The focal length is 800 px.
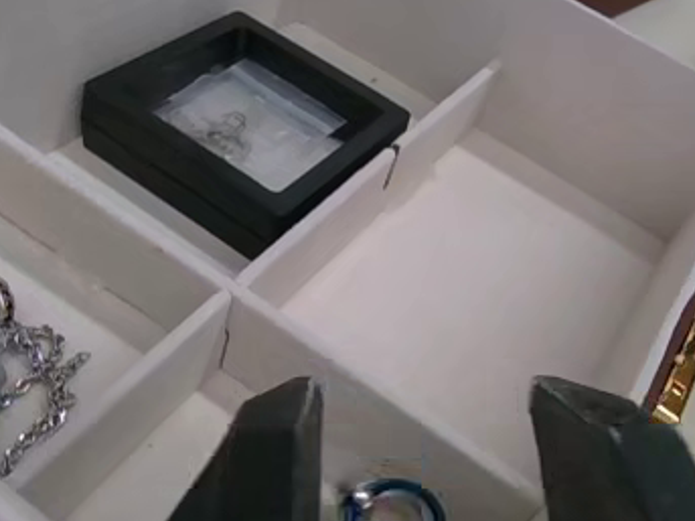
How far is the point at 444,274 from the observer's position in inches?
9.59

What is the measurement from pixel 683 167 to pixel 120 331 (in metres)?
0.179

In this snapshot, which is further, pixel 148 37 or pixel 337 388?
pixel 148 37

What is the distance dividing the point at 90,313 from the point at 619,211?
17.7cm

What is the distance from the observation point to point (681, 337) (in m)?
0.178

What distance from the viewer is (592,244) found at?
263mm

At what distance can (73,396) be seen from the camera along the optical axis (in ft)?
0.581

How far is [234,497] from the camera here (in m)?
0.071

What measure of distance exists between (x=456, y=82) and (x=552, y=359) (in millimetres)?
108

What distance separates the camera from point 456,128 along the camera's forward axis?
268 mm

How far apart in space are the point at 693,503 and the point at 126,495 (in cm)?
12.7

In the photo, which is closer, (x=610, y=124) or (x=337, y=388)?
(x=337, y=388)

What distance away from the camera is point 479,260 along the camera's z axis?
250 millimetres

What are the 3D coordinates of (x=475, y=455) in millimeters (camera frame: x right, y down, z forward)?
(26, 40, 161)

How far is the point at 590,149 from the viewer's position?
10.59 inches

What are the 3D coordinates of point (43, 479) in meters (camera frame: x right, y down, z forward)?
(-0.054, 0.039, 0.139)
